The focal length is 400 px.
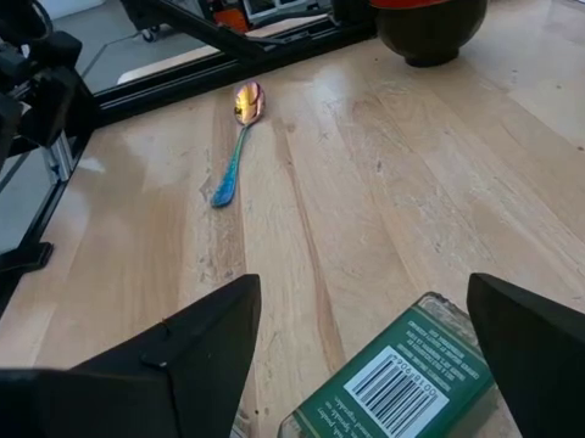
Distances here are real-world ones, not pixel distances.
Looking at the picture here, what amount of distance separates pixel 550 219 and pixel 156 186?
312 millimetres

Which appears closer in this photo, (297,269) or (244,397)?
(244,397)

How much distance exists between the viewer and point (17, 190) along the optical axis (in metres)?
0.45

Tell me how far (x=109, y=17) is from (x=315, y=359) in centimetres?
507.0

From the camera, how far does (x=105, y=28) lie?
4.12 m

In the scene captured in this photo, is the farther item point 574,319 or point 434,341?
point 434,341

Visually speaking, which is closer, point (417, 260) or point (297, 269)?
point (417, 260)

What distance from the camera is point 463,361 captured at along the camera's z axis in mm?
133

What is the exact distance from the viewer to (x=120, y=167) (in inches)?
16.36

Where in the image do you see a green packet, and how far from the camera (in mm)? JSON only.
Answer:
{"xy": [412, 374], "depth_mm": 135}

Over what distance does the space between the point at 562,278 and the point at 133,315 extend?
249mm

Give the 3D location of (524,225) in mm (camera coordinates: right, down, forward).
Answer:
(134, 4, 216)

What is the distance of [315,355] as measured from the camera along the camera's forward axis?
0.20 metres

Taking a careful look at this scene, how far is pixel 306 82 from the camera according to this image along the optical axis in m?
0.44

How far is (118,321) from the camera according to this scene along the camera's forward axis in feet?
0.84

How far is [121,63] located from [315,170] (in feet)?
11.78

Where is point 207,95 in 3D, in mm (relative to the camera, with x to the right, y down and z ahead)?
(-102, -151, 492)

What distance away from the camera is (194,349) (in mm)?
68
